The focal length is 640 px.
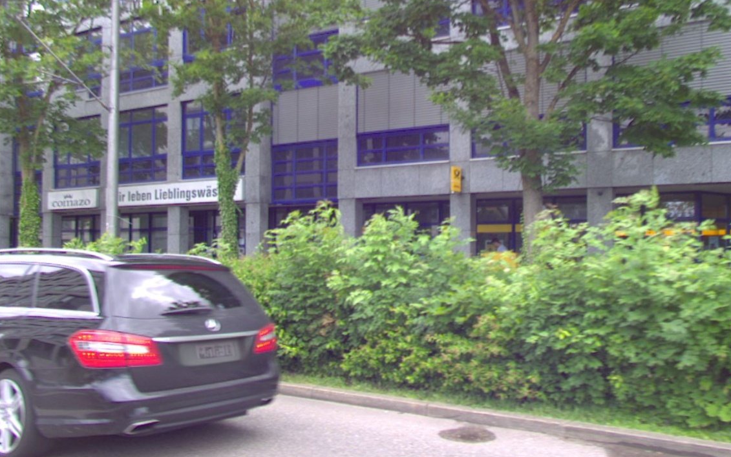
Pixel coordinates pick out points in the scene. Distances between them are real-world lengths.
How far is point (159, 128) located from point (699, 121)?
22.1 metres

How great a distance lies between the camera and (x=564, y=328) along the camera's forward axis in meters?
5.66

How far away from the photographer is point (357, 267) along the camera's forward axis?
776cm

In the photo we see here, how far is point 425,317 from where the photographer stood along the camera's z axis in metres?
6.85

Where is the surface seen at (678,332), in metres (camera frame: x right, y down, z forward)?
(2.44, 0.79, 4.91)

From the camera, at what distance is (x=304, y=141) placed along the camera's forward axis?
21.2m

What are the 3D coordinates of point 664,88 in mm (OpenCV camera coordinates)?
(5600, -2558, 11926)

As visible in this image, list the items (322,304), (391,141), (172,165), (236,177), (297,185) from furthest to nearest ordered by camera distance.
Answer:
(172,165) > (297,185) > (391,141) > (236,177) > (322,304)

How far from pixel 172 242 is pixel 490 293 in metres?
19.2

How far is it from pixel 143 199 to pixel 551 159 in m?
17.0

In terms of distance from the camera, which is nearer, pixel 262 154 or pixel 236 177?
pixel 236 177

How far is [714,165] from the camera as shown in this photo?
14.4 m

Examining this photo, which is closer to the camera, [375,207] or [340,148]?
[340,148]

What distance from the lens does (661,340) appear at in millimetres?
5148

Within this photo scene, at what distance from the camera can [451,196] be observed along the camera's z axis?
17790 mm

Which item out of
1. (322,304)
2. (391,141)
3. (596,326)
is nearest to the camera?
(322,304)

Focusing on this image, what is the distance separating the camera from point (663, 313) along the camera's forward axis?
17.1 ft

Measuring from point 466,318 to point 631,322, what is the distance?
1522 millimetres

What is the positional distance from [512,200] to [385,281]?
526 inches

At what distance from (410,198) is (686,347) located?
50.8ft

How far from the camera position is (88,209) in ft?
84.9

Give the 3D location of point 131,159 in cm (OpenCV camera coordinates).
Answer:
(-887, -254, 2489)

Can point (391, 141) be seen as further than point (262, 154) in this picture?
No
